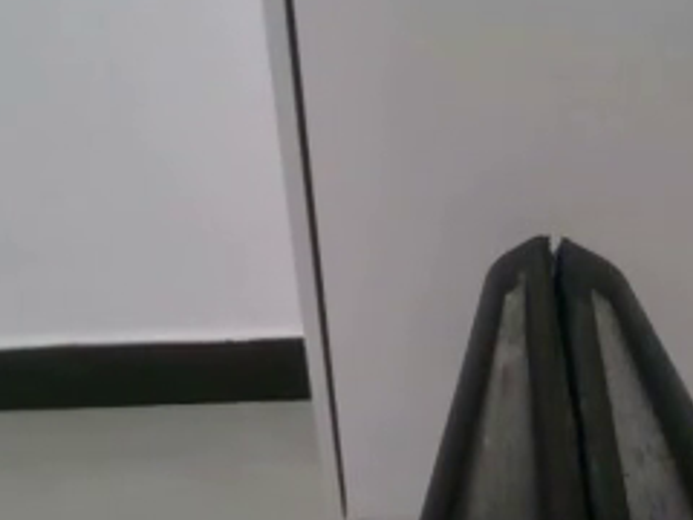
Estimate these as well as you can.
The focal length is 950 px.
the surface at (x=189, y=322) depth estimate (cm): 83.9
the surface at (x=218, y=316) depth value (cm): 83.7
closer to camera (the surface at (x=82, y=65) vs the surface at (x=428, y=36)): surface at (x=428, y=36)
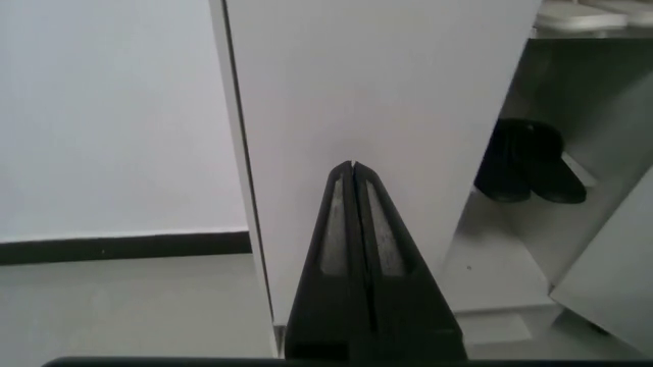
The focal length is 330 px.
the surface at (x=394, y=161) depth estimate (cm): 32.0
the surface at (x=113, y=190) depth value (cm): 64.5
